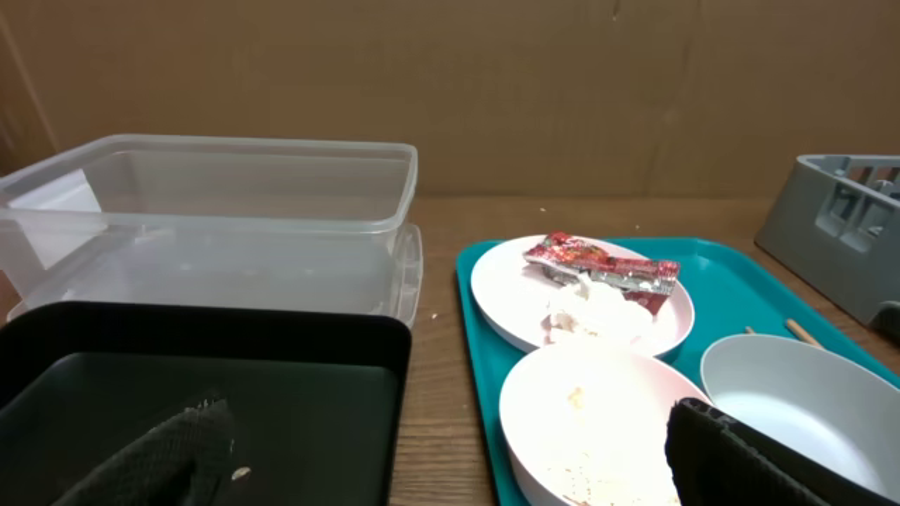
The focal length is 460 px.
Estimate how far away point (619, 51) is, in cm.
54.4
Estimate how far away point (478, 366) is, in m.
0.329
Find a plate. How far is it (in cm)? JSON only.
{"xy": [513, 288], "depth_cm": 42.3}
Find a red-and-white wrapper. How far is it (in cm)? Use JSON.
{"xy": [644, 279], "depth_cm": 37.5}
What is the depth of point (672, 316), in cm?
38.7
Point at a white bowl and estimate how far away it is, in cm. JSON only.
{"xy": [789, 387], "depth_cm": 30.4}
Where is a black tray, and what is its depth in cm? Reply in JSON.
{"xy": [104, 363], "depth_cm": 32.3}
